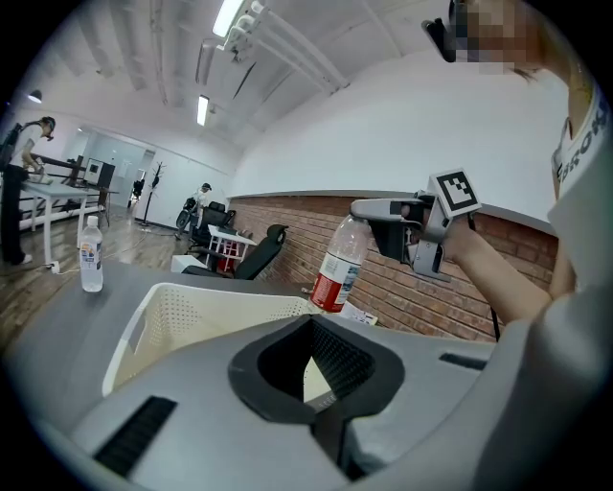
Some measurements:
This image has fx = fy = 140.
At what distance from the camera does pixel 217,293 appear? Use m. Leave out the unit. 0.278
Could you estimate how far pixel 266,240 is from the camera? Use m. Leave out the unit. 1.364
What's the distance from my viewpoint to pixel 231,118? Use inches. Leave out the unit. 103.9
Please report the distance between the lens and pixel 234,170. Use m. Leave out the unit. 4.099
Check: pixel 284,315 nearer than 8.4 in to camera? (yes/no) no
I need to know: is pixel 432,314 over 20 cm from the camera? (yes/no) yes
